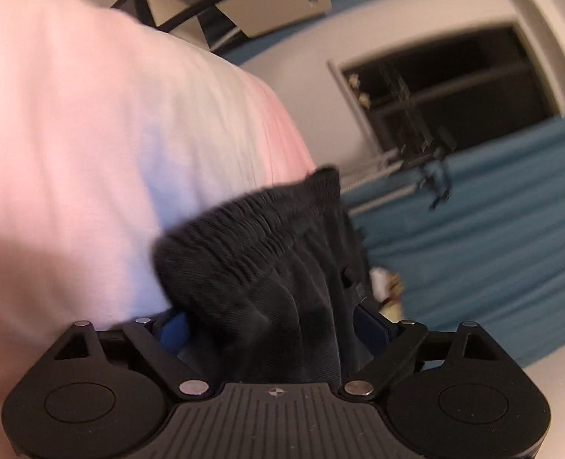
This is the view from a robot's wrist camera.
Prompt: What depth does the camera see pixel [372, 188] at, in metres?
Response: The camera is 1.333 metres from pixel [372, 188].

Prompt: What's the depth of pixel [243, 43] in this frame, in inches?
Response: Roughly 38.8 inches.

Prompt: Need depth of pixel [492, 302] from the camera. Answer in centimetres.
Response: About 138.1 centimetres.

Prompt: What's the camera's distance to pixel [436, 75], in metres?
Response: 1.343 metres, roughly.

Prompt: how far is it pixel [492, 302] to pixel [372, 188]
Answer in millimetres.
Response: Roughly 1117 millimetres in a straight line.

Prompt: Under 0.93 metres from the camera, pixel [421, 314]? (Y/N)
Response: N.

